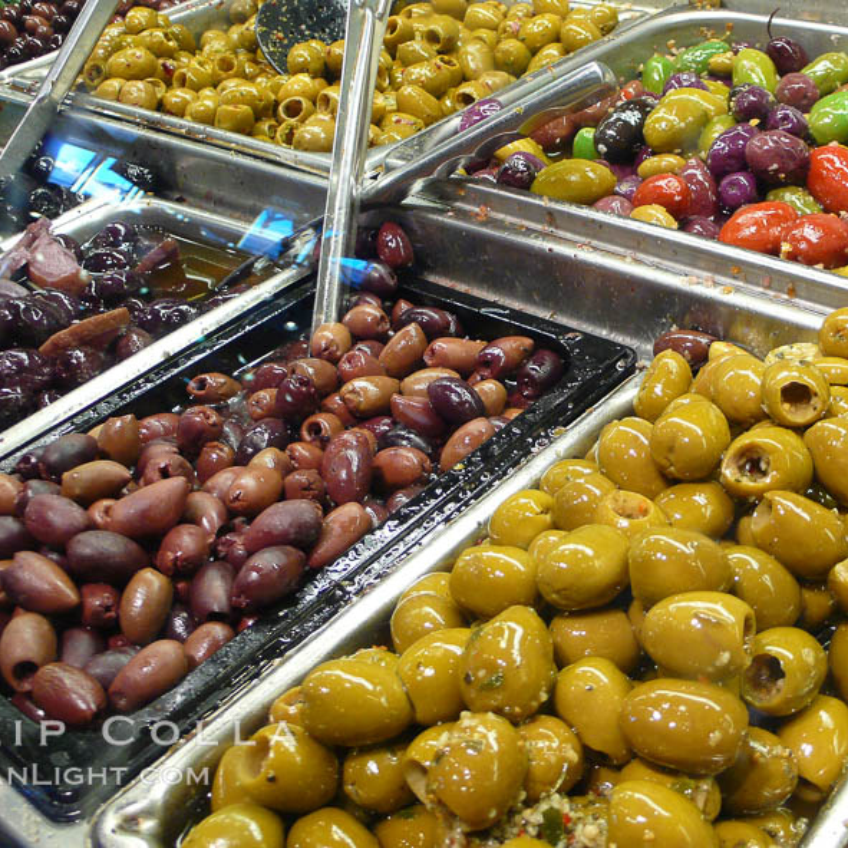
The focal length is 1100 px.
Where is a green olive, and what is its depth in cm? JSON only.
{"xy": [683, 725], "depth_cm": 24.9}
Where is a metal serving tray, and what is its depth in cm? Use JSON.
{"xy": [283, 624], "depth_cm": 32.7}
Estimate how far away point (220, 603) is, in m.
0.34
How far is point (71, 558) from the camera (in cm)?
34.7
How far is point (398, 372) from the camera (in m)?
0.44
